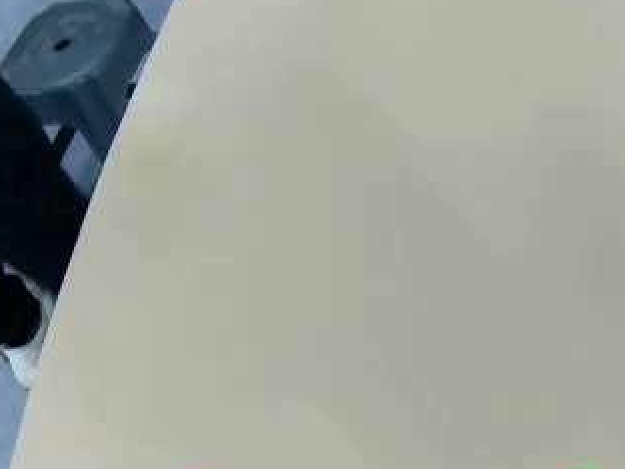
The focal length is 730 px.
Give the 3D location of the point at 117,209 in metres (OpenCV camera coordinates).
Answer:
(-0.114, -0.016, 0.416)

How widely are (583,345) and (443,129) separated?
14.9 cm

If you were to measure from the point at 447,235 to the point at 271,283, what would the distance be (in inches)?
3.60

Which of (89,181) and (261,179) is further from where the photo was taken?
(89,181)

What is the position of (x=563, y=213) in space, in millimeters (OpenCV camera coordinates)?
(127, -12, 353)

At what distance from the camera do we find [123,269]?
389 millimetres

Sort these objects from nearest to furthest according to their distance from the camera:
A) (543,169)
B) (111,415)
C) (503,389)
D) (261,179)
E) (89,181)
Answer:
(503,389), (111,415), (543,169), (261,179), (89,181)

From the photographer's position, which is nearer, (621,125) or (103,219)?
(621,125)

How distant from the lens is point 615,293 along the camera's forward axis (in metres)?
0.32

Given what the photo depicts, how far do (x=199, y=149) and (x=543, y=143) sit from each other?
0.649ft

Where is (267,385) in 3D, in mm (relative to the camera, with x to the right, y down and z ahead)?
(-22, 70, 333)

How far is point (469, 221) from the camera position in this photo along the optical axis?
1.185 ft

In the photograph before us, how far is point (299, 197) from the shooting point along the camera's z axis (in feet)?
1.28

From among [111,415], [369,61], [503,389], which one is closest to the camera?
[503,389]

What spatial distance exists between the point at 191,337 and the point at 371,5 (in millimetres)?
258

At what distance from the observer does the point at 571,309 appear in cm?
32.3

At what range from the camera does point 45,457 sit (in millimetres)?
334

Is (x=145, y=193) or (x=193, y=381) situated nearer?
(x=193, y=381)

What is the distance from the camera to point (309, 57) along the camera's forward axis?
45.6 centimetres

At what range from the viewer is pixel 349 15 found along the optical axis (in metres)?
0.47

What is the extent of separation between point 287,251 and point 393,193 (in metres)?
0.06

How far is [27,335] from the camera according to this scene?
1278 mm

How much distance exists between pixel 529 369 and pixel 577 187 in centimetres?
10.7
